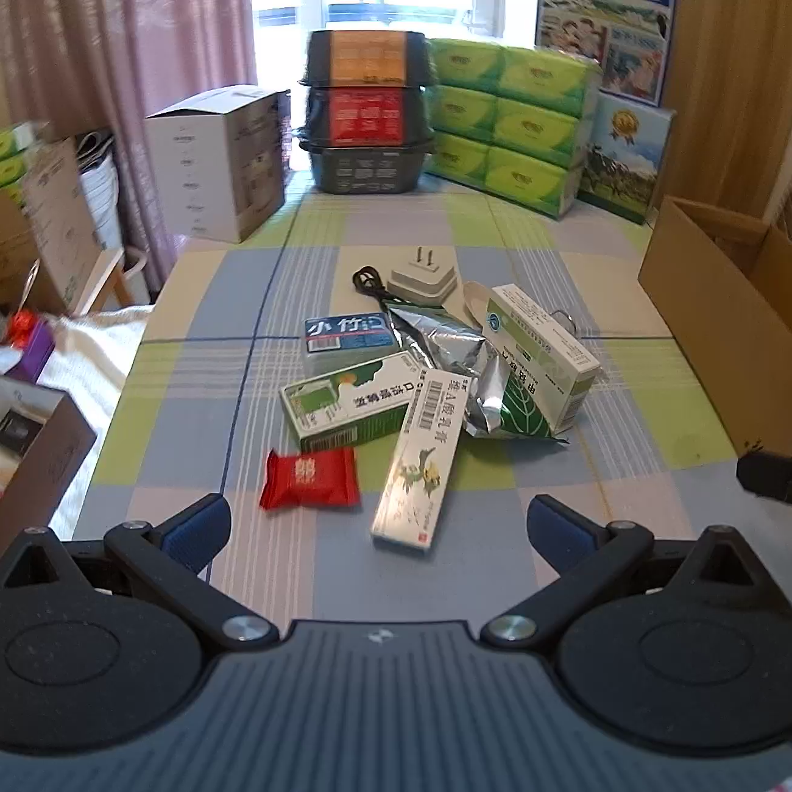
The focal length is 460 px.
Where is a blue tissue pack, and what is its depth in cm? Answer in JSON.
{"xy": [348, 332], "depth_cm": 40.3}
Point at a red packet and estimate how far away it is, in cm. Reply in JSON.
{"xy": [308, 477], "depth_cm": 30.5}
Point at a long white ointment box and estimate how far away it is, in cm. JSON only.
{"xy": [421, 466], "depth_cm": 29.3}
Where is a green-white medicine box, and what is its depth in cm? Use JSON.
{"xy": [353, 403], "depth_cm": 34.3}
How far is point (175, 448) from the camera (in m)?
0.347
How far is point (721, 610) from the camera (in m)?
0.052
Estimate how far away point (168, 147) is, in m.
0.474
